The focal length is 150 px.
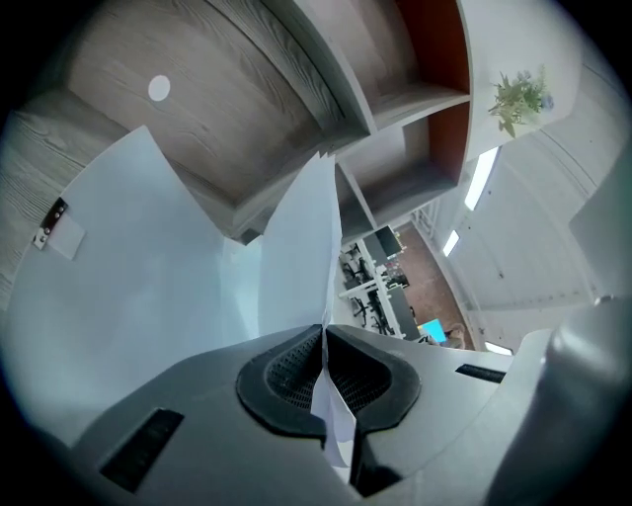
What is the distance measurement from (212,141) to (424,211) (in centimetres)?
515.7

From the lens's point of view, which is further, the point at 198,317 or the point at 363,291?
the point at 363,291

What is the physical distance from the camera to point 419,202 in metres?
0.363

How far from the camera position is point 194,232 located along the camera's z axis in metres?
0.203

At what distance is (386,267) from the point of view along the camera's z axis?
7.835 ft

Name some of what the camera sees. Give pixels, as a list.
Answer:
- paper (296, 246)

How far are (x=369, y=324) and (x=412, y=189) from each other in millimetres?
3529

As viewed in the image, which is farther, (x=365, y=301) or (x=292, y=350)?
(x=365, y=301)

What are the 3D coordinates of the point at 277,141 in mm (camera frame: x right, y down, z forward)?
(-88, -237, 271)

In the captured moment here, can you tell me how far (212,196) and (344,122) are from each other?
335 millimetres

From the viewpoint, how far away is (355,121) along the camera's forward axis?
21.0 centimetres

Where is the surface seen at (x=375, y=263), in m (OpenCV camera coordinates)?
(0.925, 0.173, 2.375)

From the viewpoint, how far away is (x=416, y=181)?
1.257ft

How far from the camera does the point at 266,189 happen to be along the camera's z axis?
11.51 inches

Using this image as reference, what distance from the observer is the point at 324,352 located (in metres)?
0.095

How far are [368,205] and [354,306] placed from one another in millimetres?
2776

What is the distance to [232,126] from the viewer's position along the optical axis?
0.216 meters

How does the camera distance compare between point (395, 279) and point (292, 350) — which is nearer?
point (292, 350)
